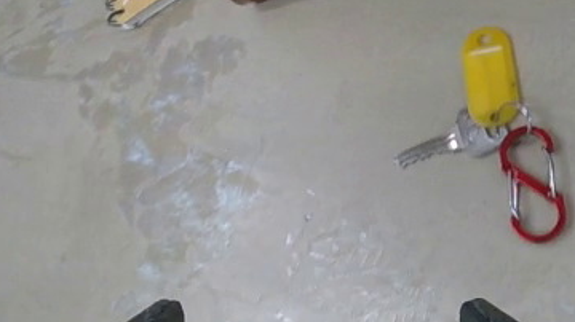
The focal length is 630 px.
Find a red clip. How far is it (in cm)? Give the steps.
Location: (518, 177)
Edges: (522, 126), (543, 240)
Apparent size = sqrt((543 - 522)^2 + (240 - 126)^2) = 116 px
Physical size: about 5.0 cm
Distance from the camera = focal length * physical size / apparent size = 630 * 5.0 / 116 = 27.2 cm
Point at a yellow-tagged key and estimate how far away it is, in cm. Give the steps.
Location: (491, 69)
Edges: (464, 81), (517, 74)
Apparent size = sqrt((517 - 464)^2 + (81 - 74)^2) = 53 px
Physical size: about 2.3 cm
Distance from the camera = focal length * physical size / apparent size = 630 * 2.3 / 53 = 27.3 cm
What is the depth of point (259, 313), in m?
0.317
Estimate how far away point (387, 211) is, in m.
0.296
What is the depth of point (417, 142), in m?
0.295
